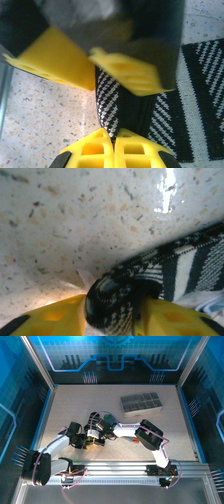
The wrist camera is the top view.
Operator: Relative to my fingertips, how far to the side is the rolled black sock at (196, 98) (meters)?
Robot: right 0.06m
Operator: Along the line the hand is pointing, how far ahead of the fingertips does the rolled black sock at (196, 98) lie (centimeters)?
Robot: 2cm
